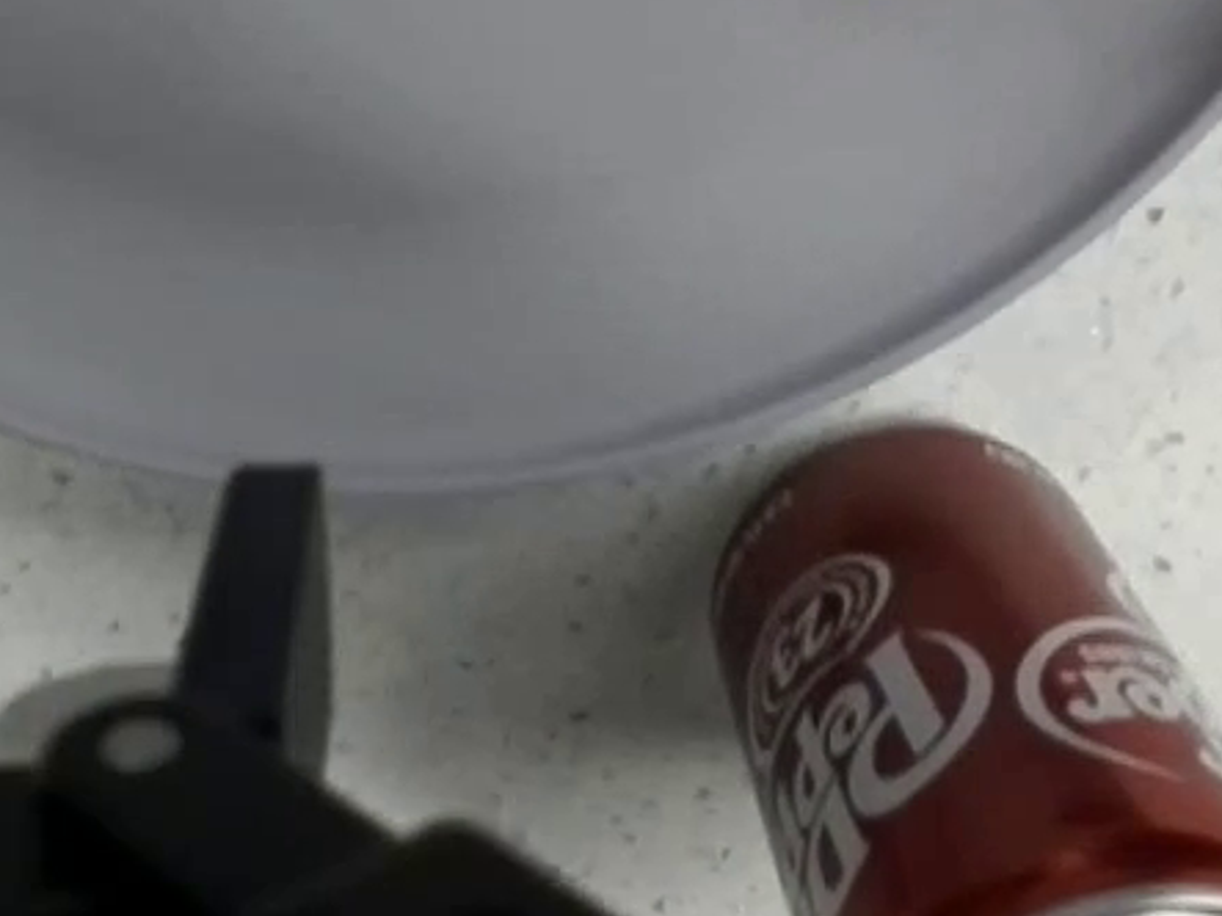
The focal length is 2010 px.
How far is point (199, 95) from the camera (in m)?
0.264
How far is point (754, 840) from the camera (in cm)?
31.8
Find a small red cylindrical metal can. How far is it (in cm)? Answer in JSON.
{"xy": [1016, 809], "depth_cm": 21.0}
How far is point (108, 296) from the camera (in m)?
0.272
